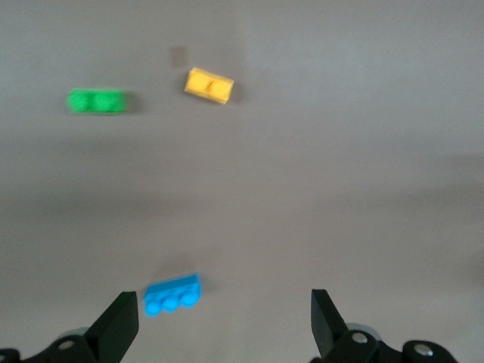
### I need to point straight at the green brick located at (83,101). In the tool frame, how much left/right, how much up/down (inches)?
left by 8 in, up by 6 in

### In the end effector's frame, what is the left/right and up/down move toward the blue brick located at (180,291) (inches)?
left by 4 in, down by 6 in

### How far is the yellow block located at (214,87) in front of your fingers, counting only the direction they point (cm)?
~27 cm

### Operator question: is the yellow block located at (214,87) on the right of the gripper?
no

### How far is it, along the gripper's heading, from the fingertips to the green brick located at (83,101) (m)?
~0.25 m

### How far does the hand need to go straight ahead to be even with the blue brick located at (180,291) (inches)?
~13 in

